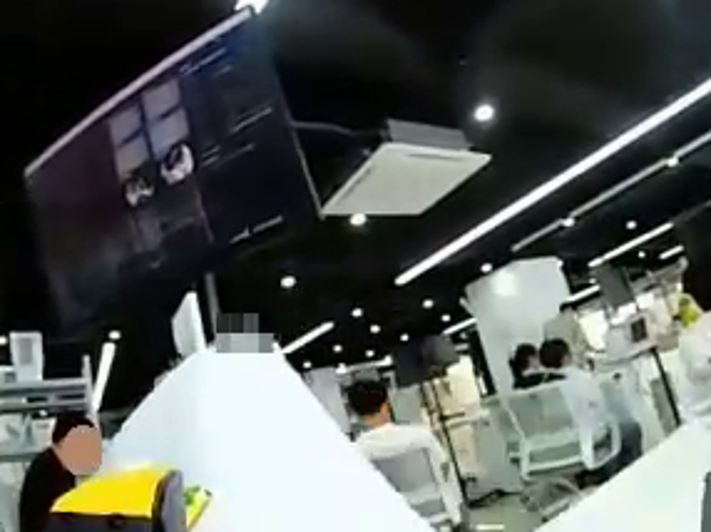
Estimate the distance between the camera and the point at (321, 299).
approximately 17.7 feet
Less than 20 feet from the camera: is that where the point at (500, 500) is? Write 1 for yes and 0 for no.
1
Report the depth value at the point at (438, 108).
approximately 10.9 feet
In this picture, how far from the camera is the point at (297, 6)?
approximately 7.8 feet
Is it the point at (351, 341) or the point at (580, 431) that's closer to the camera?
the point at (580, 431)
